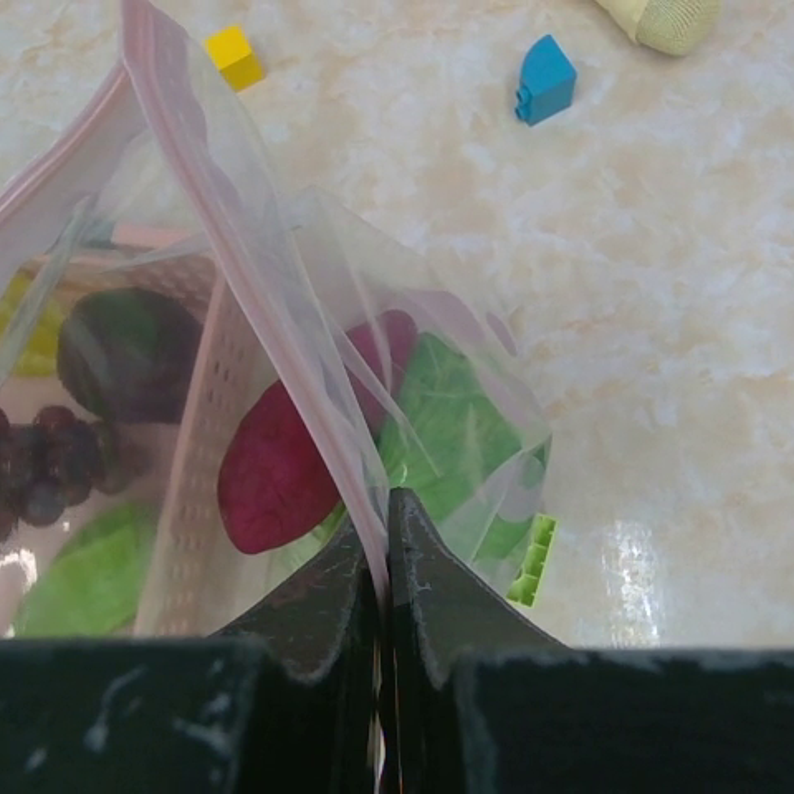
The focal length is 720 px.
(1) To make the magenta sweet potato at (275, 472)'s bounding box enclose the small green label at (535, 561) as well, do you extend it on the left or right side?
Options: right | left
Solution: right
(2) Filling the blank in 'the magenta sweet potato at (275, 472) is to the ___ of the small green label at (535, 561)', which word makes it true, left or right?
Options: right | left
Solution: left
